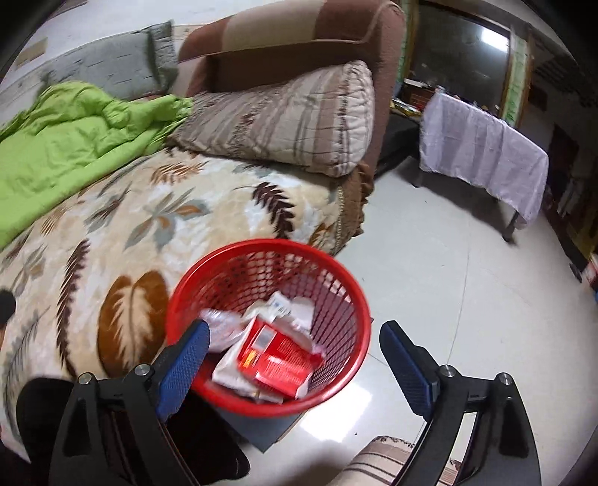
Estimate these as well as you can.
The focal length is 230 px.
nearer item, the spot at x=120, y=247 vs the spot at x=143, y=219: the spot at x=120, y=247
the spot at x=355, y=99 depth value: 37.6 cm
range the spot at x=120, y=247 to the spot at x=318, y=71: 59.2 cm
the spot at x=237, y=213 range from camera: 34.7 cm
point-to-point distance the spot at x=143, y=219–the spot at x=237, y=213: 16.7 cm
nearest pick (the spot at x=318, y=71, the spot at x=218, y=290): the spot at x=218, y=290
